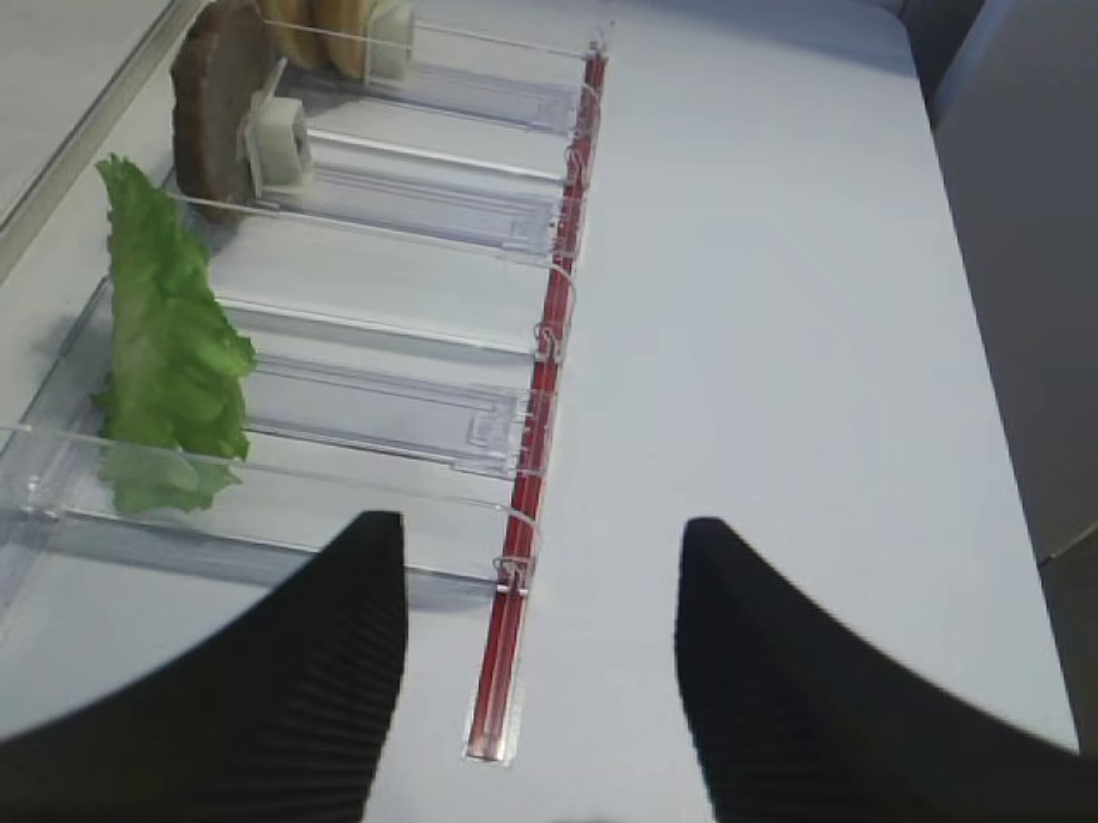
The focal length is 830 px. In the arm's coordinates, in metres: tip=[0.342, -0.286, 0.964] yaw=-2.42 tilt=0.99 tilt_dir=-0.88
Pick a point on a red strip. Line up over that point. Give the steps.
Red strip: at (546, 343)
Where the gripper would land: (519, 776)
Error right in the image: about 0.008 m
Error up in the image: about 0.173 m
Image right, in the arm's axes = (cos(yaw), sin(yaw)) = (cos(-2.42), sin(-2.42)) = (-0.751, -0.661)
Image up, in the arm's axes = (-sin(yaw), cos(yaw)) = (0.661, -0.751)
Move = error right * image right + error up * image up = 0.008 * (-0.751, -0.661) + 0.173 * (0.661, -0.751) = (0.108, -0.135) m
New position = tip + move = (0.342, -0.286) + (0.108, -0.135) = (0.450, -0.421) m
Distance to move = sqrt(0.108^2 + (-0.135)^2) = 0.173 m
Lined up before moving (within 0.02 m)? 0.173 >= 0.02, so no
